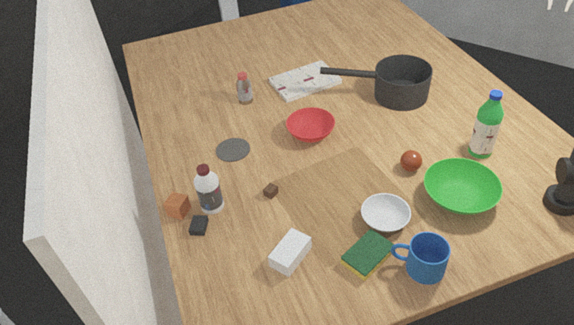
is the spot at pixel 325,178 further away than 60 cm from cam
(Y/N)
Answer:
Y
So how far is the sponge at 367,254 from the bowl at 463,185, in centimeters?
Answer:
Around 34 cm
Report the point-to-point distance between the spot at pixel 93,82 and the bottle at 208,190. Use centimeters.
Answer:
Around 40 cm
